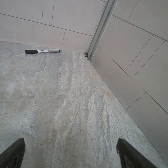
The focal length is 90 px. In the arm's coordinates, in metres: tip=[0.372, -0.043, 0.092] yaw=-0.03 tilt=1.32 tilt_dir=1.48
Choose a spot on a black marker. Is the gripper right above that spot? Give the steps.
Black marker: at (42, 51)
Going straight down, the gripper lands at: (57, 164)
Offset right in the picture ~ -0.095 m
Offset up in the picture ~ 0.334 m
Picture right, in the arm's axes = (cos(yaw), sin(yaw)) = (cos(-0.03), sin(-0.03)) = (1.000, -0.030)
Picture up, in the arm's axes = (-sin(yaw), cos(yaw)) = (0.030, 1.000)
Move = offset right * picture right + offset up * picture up = -0.095 * (1.000, -0.030) + 0.334 * (0.030, 1.000) = (-0.085, 0.337) m
Target = tip + move = (0.372, -0.043) + (-0.085, 0.337) = (0.287, 0.294) m
Distance to move = sqrt((-0.085)**2 + 0.337**2) = 0.348 m
Lined up (within 0.02 m)? 0.348 >= 0.02, so no
